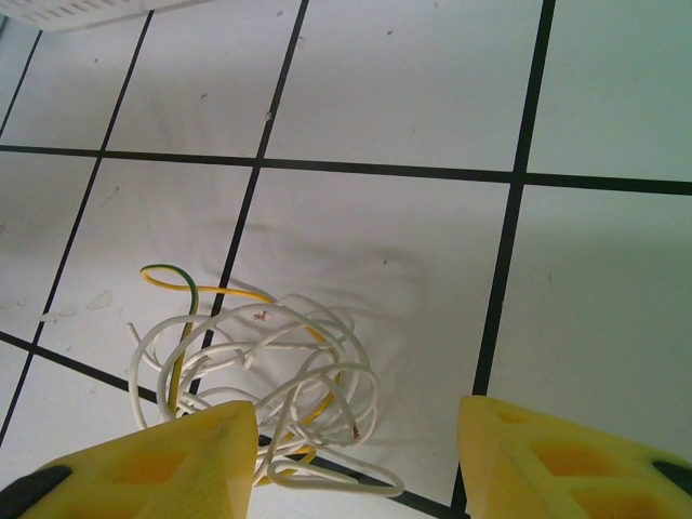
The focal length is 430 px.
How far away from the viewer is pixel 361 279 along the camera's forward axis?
5.67 inches

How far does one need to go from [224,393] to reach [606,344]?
0.123 metres

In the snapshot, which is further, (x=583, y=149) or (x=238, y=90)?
(x=238, y=90)

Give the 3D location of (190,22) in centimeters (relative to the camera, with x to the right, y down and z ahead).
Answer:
(-7.8, -12.2, 21.3)

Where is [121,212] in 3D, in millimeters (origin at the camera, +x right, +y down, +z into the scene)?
(-105, -24, 199)

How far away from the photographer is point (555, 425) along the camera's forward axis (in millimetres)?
75

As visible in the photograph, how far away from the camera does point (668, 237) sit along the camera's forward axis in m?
0.113

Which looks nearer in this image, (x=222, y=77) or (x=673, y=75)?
(x=673, y=75)

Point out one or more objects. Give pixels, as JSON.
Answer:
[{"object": "cables", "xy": [254, 362]}]

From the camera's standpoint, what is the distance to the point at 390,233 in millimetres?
144

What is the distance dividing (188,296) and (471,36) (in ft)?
0.473

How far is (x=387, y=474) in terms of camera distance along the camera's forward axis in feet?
0.412

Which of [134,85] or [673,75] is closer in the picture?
[673,75]

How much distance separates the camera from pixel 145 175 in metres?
0.199

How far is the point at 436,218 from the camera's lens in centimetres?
13.9

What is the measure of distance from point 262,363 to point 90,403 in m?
0.086

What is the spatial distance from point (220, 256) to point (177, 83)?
9.7 centimetres

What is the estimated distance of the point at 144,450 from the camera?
0.071 meters
